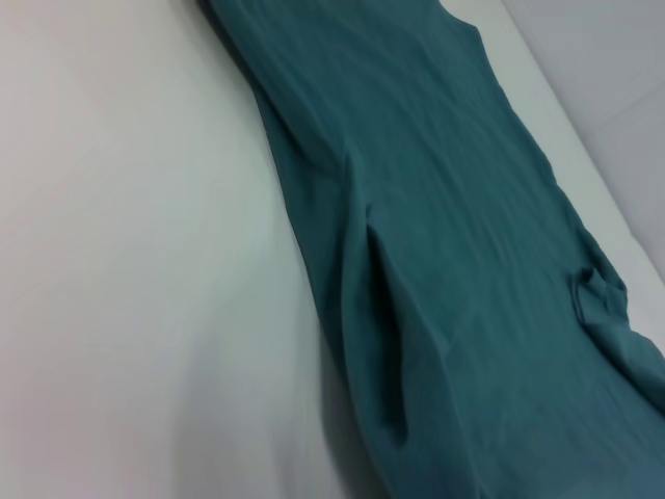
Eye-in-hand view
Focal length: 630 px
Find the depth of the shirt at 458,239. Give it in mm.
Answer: I'd say 423 mm.
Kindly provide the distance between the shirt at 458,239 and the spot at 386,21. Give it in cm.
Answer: It's about 24.7 cm.
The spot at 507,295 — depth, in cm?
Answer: Roughly 43.1 cm.
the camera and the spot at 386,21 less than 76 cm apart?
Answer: yes
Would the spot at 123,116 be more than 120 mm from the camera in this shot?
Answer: yes
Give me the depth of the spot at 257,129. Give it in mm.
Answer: I'd say 323 mm.
